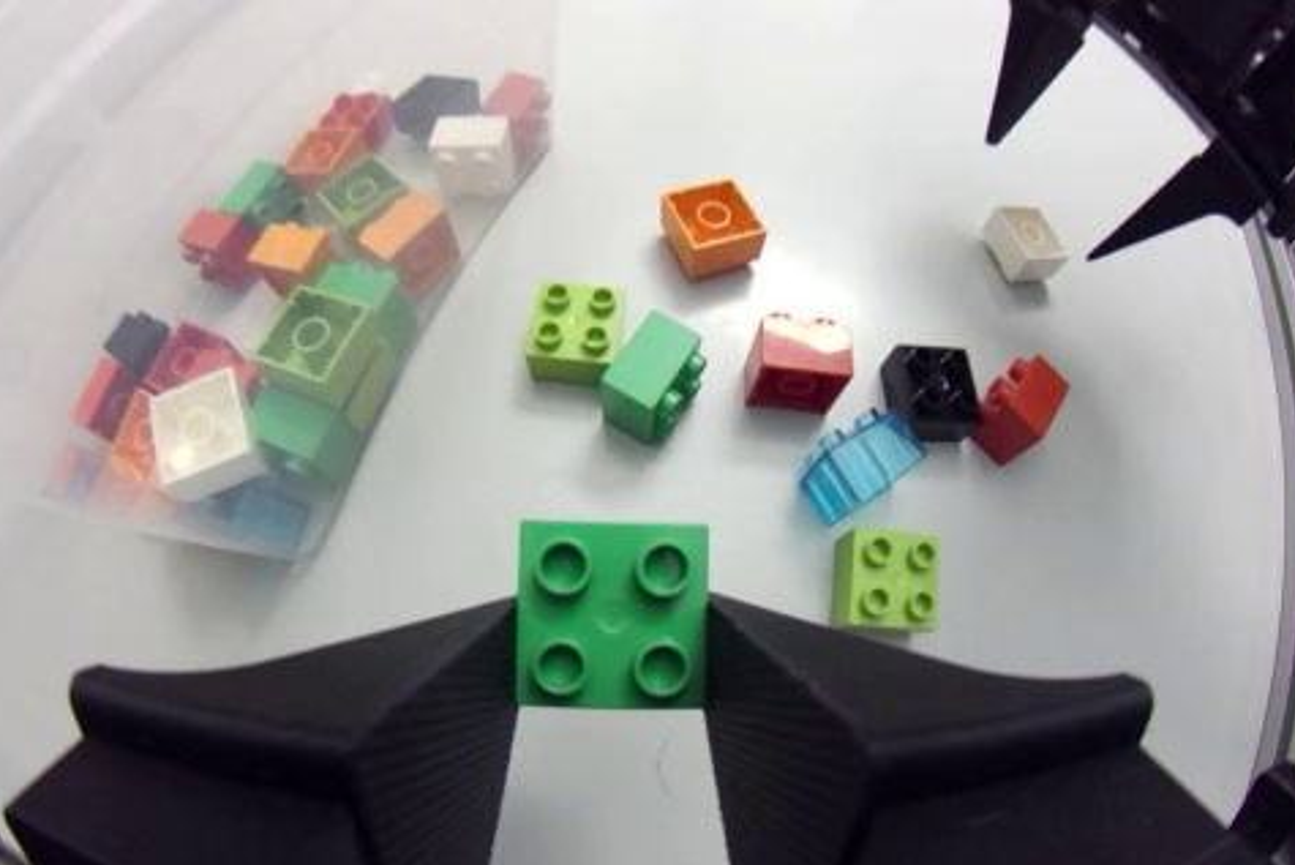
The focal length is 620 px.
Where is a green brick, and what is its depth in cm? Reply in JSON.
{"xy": [614, 615], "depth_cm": 9.6}
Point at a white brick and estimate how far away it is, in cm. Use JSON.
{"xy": [1023, 241], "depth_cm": 22.8}
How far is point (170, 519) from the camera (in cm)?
12.4
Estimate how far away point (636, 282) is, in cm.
24.1
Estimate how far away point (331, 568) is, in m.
0.201
